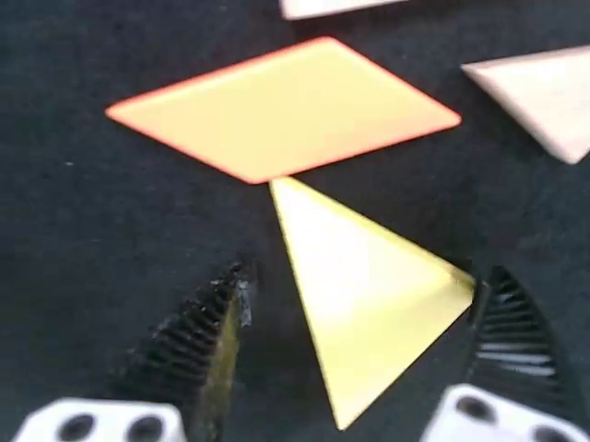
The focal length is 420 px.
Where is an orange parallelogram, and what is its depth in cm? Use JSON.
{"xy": [281, 110], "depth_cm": 9.5}
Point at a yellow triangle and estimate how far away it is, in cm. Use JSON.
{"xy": [369, 304], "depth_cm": 12.7}
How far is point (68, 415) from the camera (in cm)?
7.2
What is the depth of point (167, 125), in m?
0.095
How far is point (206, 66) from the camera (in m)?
0.092
